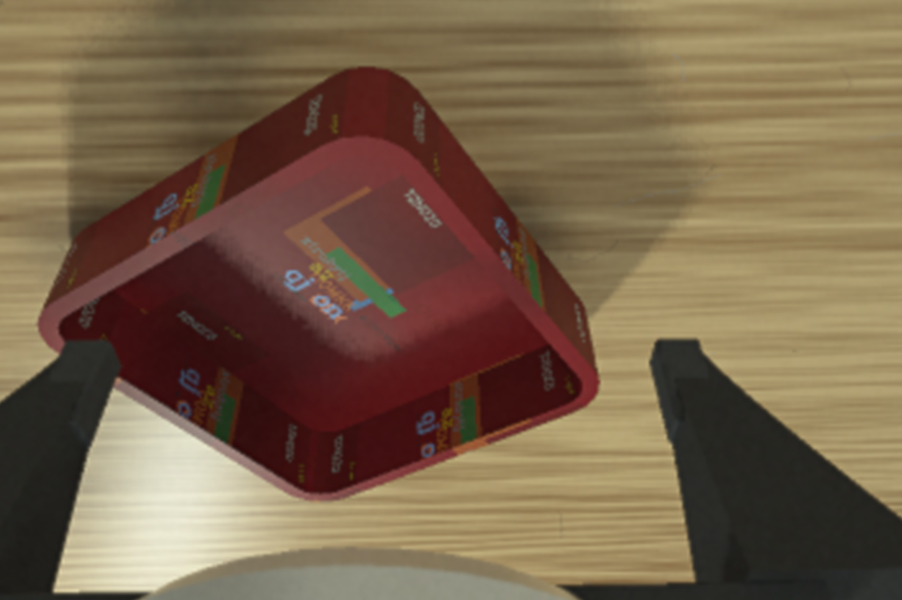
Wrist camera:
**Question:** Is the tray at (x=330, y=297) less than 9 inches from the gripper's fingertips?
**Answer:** yes

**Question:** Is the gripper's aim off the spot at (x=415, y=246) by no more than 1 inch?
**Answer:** no

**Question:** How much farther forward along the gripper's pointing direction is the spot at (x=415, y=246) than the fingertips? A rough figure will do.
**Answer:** around 4 inches

